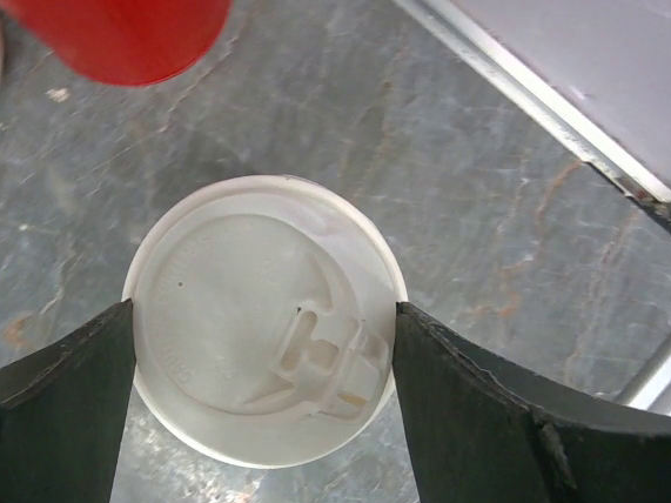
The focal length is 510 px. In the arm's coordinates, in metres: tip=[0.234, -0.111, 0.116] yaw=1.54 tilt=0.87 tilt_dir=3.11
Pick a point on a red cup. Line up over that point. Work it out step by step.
Red cup: pixel (127, 24)
Going straight down, the gripper lands at: (263, 312)
Error right in the image ~ -0.055 m
Error up in the image ~ 0.108 m
Image right, in the arm's axes = (cos(yaw), sin(yaw)) = (cos(1.54), sin(1.54)) = (0.031, 1.000)
Image up, in the arm's axes = (-sin(yaw), cos(yaw)) = (-1.000, 0.031)
Move = error right * image right + error up * image up = -0.055 * (0.031, 1.000) + 0.108 * (-1.000, 0.031) = (-0.110, -0.052) m
Goal = tip + move = (0.234, -0.111) + (-0.110, -0.052) = (0.124, -0.163) m
Distance to move = sqrt((-0.110)**2 + (-0.052)**2) = 0.122 m
Already lined up (within 0.02 m)? 0.122 >= 0.02, so no
